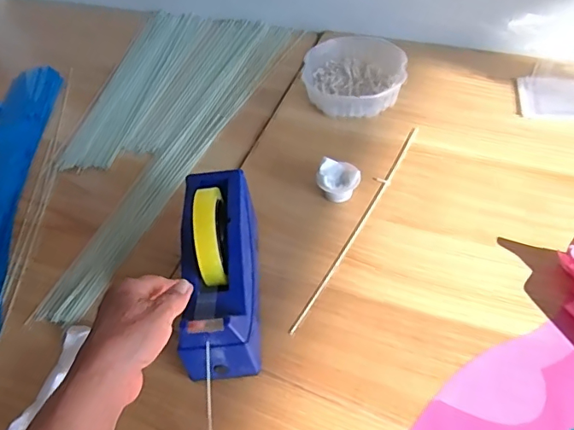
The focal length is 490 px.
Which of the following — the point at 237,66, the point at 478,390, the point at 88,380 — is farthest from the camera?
the point at 237,66

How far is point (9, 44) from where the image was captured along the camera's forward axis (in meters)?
1.113

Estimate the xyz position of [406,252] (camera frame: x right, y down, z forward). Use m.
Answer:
(0.140, 0.045, 0.572)

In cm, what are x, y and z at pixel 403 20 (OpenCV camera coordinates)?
(20.6, -34.4, 86.4)

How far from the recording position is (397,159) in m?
0.667

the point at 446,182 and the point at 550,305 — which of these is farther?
the point at 446,182

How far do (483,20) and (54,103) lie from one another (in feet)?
2.373

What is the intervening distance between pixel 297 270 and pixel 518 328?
238 mm

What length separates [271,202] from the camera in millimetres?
636

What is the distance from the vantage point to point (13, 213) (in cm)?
66.9

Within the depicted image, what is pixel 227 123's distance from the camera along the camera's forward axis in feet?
2.487

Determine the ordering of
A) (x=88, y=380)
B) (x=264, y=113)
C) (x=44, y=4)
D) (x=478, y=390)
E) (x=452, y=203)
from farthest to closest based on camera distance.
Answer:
(x=44, y=4), (x=264, y=113), (x=452, y=203), (x=478, y=390), (x=88, y=380)

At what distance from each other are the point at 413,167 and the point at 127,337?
45.4cm

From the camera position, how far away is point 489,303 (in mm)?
521

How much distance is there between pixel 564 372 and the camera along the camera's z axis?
18.25 inches

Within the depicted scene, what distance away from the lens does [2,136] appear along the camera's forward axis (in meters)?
0.775

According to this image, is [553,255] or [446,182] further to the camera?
[446,182]

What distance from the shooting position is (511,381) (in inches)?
18.17

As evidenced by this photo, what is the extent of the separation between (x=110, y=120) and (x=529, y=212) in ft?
2.026

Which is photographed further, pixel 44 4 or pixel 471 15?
pixel 44 4

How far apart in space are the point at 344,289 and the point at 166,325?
0.803 feet

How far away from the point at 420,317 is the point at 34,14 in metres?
1.102

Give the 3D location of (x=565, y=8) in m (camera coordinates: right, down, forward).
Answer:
(0.417, -0.310, 0.733)
